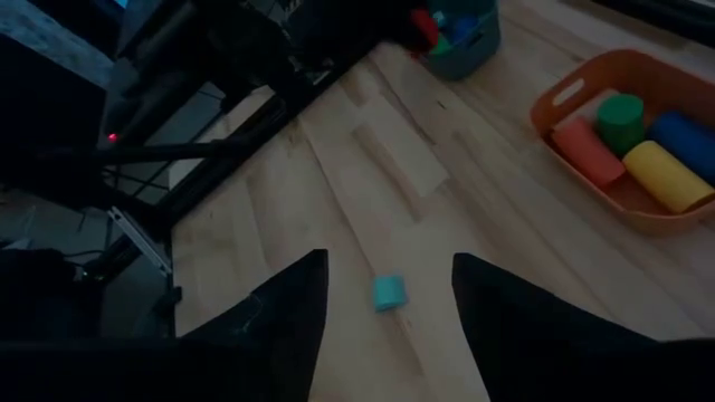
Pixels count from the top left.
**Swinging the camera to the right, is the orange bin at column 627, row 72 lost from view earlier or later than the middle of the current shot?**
Later.

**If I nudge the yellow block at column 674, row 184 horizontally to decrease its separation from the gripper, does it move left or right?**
Left.

